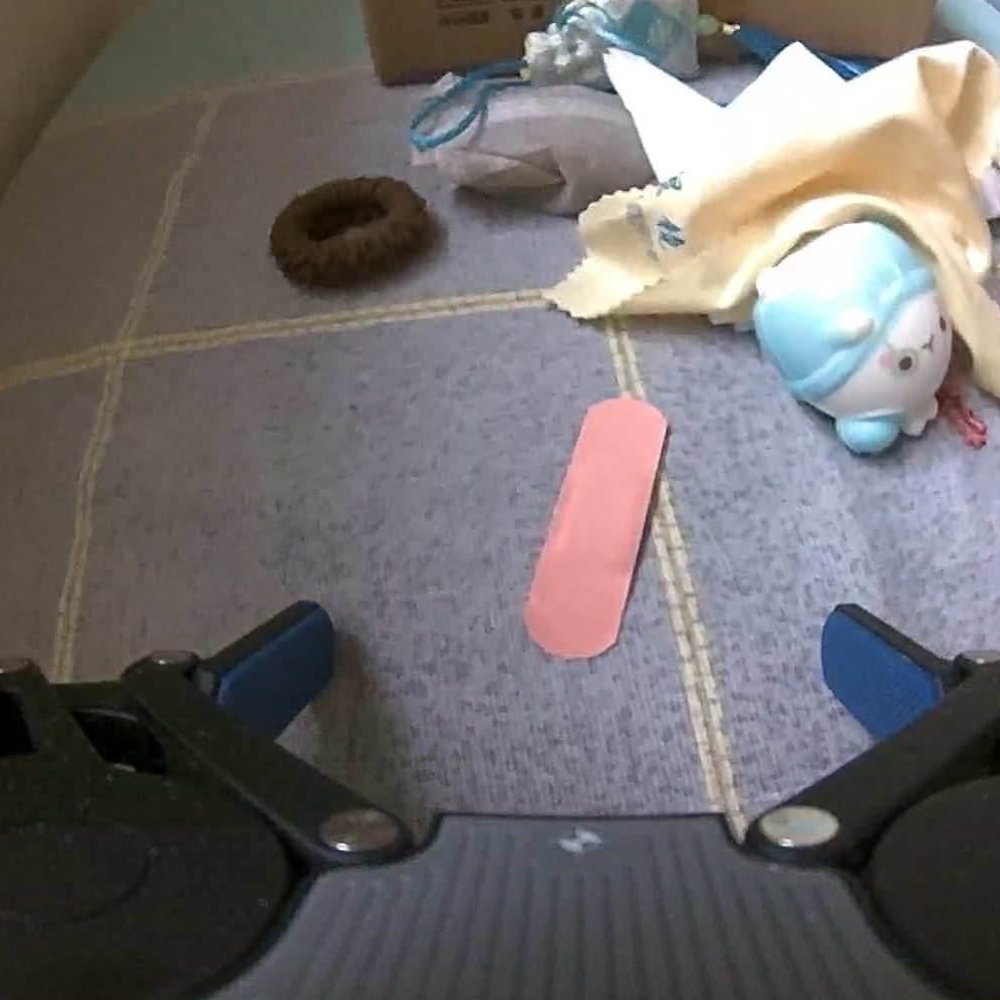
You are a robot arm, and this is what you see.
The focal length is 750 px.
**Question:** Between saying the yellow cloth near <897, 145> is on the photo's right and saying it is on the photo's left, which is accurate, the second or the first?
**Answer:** The first.

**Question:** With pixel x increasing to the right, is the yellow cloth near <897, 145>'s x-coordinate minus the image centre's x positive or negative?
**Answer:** Positive.

